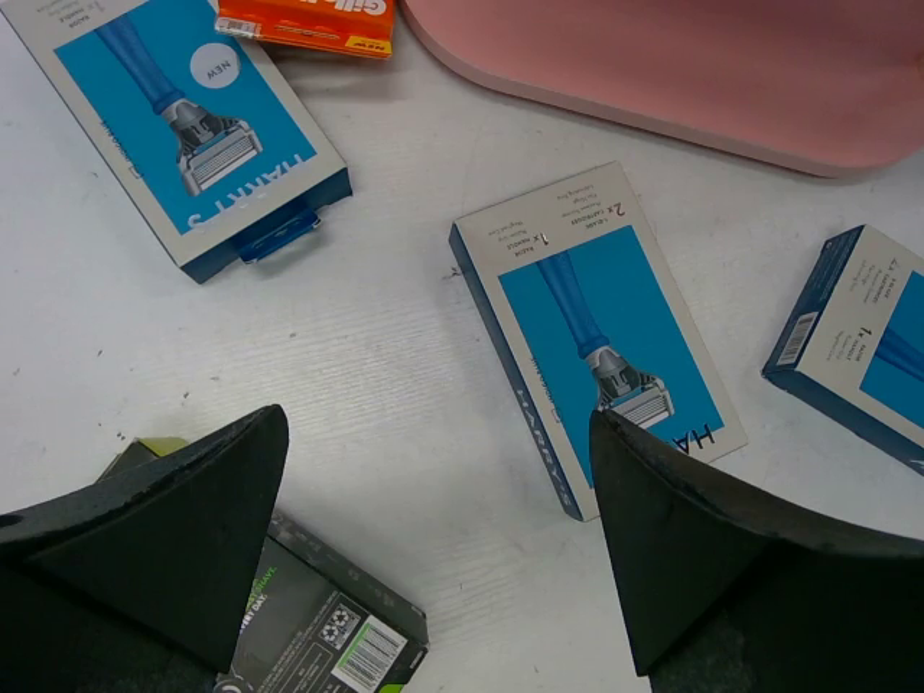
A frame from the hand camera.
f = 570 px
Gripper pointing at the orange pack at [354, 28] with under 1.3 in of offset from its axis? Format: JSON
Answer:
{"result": false}
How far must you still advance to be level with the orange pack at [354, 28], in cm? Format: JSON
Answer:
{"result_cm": 27.5}
